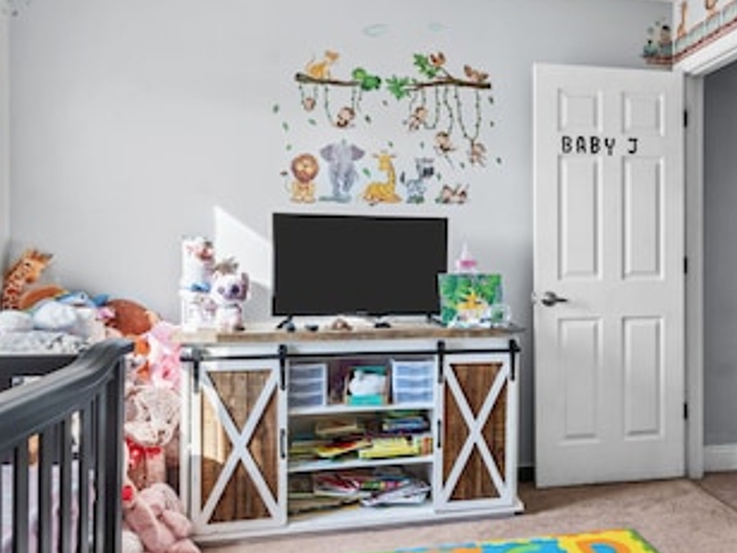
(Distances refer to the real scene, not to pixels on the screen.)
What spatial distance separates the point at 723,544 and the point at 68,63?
10.8 ft

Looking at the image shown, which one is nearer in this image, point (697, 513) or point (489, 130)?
point (697, 513)

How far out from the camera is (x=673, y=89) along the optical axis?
10.6ft

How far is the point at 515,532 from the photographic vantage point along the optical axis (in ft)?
9.13

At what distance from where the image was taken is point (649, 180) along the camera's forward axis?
325 cm

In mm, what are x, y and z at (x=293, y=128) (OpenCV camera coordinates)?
(-314, -670, 3366)

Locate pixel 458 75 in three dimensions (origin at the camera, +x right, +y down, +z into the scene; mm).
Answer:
(438, -956, 3395)

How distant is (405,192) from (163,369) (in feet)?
4.20

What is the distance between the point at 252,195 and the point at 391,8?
107 cm

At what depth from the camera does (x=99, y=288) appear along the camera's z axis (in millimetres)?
3339

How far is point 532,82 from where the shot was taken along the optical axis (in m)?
3.34

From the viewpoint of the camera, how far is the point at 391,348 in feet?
9.82

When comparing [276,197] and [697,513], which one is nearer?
[697,513]

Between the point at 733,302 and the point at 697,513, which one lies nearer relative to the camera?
the point at 697,513

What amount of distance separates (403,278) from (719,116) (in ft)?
6.05

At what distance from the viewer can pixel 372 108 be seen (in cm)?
338

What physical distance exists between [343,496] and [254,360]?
675 millimetres

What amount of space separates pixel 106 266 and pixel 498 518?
1.97m

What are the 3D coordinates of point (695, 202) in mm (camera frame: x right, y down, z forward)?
(1596, -364, 3292)

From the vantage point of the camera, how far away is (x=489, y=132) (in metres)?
3.41

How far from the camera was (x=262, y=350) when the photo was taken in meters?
2.93
